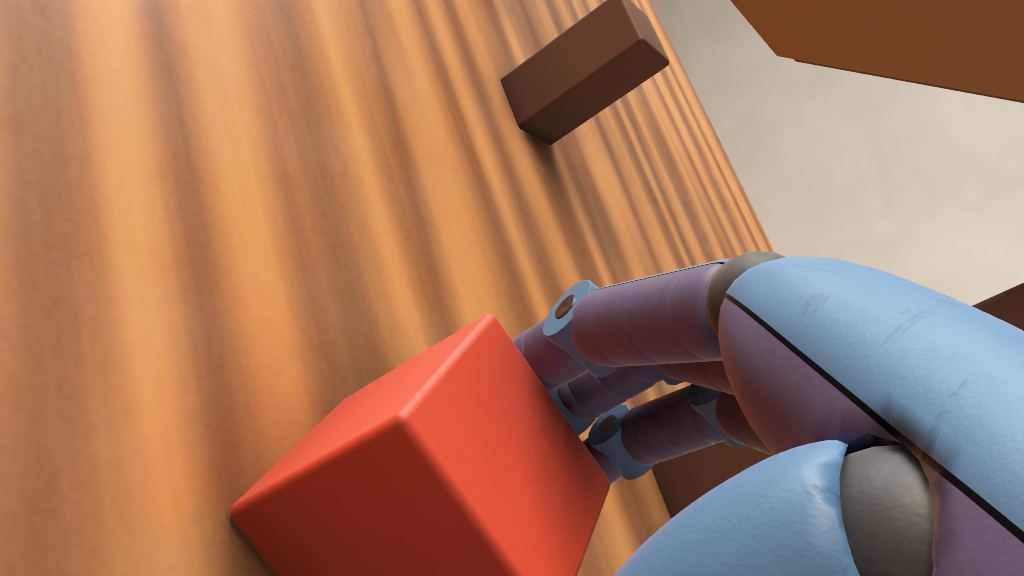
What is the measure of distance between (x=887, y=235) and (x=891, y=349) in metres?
2.375

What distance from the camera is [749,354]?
113mm

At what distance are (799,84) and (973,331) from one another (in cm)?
256.1

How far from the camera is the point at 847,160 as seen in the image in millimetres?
2351

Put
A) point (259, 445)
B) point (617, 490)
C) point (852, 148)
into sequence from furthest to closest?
point (852, 148)
point (617, 490)
point (259, 445)

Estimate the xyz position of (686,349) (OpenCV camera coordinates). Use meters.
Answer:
(0.031, 0.011, 0.150)

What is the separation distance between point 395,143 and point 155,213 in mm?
117

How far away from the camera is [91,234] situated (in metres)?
0.178

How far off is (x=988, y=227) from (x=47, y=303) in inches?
92.61

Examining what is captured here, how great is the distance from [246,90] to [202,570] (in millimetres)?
139

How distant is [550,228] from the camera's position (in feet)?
1.223

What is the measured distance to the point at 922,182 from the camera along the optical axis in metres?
2.234

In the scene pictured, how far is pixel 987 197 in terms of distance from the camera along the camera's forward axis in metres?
2.144

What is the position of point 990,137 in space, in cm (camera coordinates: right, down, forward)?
(120.8, -38.0, 216.0)

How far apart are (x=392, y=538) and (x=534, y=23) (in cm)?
39.8

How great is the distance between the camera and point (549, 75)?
39.4cm

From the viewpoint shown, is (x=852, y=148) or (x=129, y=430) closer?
(x=129, y=430)

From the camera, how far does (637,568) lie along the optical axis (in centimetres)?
9.2

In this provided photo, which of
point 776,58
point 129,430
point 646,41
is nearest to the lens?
point 129,430

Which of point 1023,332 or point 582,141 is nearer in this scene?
point 1023,332

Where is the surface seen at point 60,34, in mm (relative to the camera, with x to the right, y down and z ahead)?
(-104, -59, 198)

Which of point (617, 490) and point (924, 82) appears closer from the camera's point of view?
point (617, 490)

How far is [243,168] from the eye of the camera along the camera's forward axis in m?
0.227
